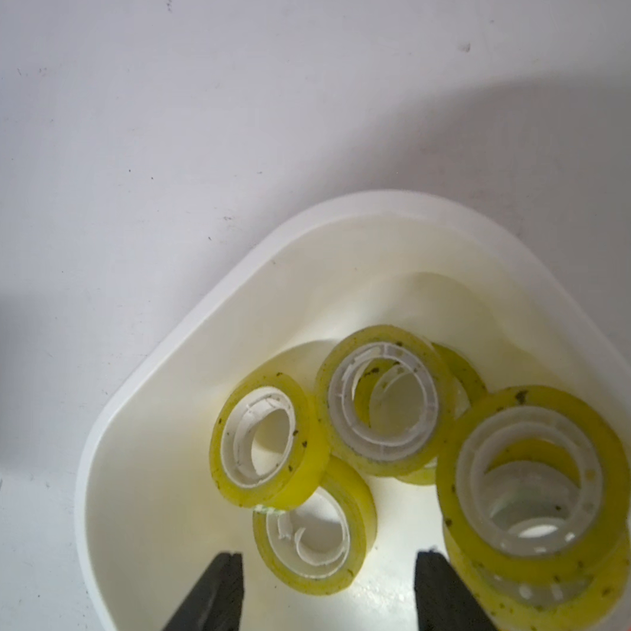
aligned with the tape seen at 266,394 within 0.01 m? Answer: no
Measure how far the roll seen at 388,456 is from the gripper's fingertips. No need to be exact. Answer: about 0.04 m
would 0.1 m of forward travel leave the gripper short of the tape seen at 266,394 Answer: no
